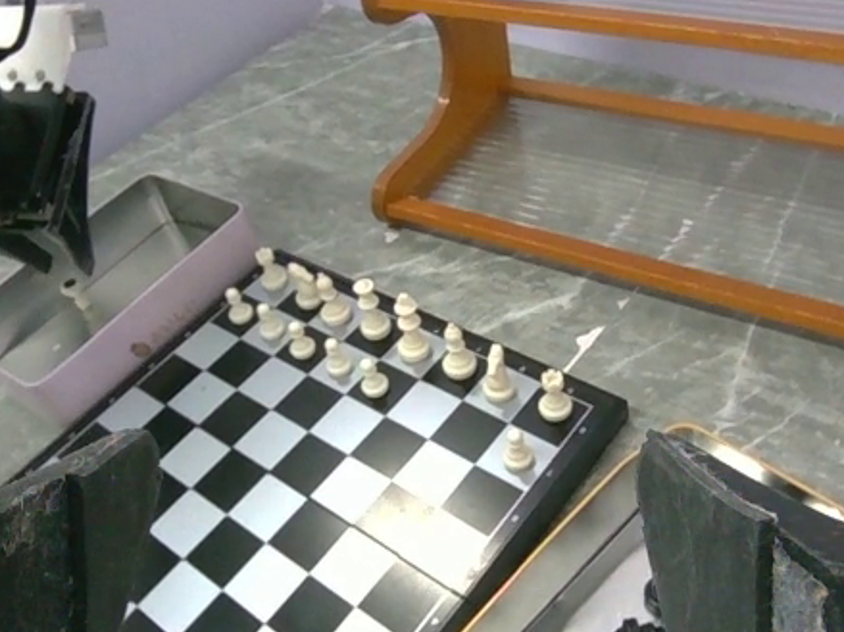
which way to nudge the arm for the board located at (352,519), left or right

Left.

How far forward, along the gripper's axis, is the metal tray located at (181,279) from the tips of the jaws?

Around 311 millimetres.

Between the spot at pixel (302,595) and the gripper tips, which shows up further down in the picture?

The spot at pixel (302,595).

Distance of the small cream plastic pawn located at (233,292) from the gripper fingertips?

Around 413 millimetres.

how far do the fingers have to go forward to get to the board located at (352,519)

Around 129 millimetres.

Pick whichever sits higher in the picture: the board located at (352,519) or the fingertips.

The fingertips.

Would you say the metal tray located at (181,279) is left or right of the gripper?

Left.

